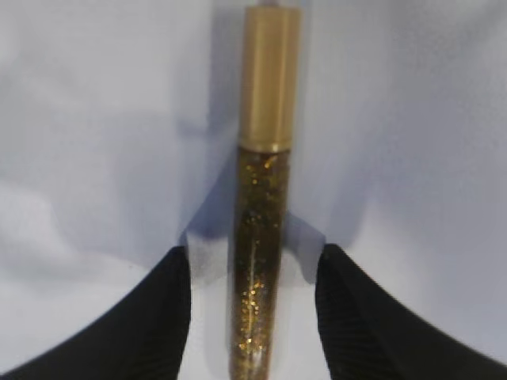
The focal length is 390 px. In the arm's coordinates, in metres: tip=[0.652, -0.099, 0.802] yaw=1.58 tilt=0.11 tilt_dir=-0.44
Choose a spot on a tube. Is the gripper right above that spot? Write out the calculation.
Tube: at (261, 238)
Where the gripper would land: (251, 256)
Offset right in the image ≈ 0.003 m
Offset up in the image ≈ 0.014 m
Image right, in the arm's axes = (cos(yaw), sin(yaw)) = (cos(1.58), sin(1.58)) = (-0.009, 1.000)
Image up, in the arm's axes = (-sin(yaw), cos(yaw)) = (-1.000, -0.009)
Move = offset right × image right + offset up × image up = 0.003 × (-0.009, 1.000) + 0.014 × (-1.000, -0.009) = (-0.014, 0.003) m
New position = tip + move = (0.652, -0.099) + (-0.014, 0.003) = (0.638, -0.096) m
Distance to move = √((-0.014)² + 0.003²) = 0.014 m
Lined up (within 0.02 m)? 0.014 < 0.02, so yes
